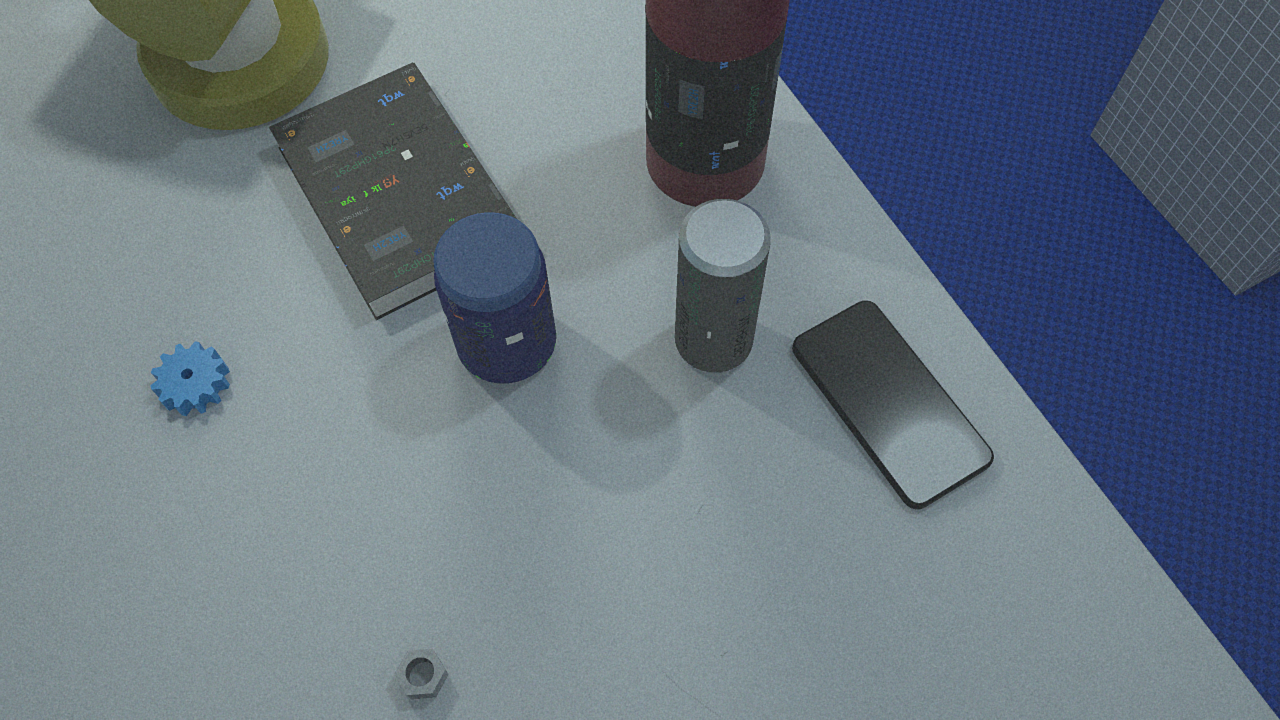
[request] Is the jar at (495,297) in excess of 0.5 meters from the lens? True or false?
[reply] true
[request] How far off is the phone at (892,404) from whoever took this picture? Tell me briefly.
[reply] Close to 0.757 meters.
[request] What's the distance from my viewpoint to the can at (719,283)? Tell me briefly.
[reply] Somewhere near 0.667 meters.
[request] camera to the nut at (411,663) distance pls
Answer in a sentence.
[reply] It's about 0.683 meters away.
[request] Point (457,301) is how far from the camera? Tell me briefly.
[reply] Close to 0.684 meters.
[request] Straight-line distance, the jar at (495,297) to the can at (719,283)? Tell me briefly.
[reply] roughly 0.130 meters
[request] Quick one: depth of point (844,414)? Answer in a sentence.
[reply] The camera is 0.754 meters from point (844,414).
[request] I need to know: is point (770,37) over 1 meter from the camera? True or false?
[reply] false
